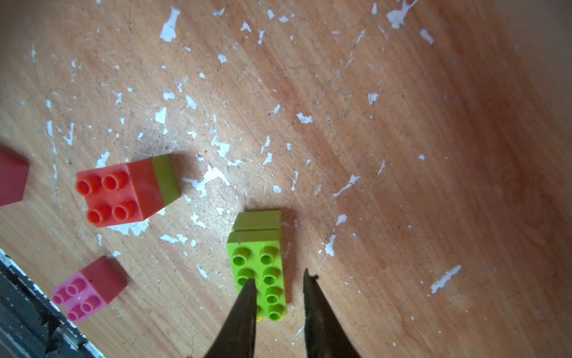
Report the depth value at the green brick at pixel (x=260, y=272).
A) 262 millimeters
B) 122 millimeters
B
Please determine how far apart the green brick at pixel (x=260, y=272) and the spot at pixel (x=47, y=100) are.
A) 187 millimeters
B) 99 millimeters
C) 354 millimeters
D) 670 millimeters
A
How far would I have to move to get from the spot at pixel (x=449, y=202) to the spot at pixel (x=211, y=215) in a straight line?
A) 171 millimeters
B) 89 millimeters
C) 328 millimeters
A
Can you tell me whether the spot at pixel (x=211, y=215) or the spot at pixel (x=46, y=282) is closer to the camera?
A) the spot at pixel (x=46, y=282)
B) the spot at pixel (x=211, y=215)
B
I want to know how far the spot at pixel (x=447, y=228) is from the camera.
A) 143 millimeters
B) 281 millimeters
A
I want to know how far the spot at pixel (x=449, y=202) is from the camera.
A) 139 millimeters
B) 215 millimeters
A
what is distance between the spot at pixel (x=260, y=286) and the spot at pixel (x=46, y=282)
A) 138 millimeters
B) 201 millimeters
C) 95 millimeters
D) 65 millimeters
B
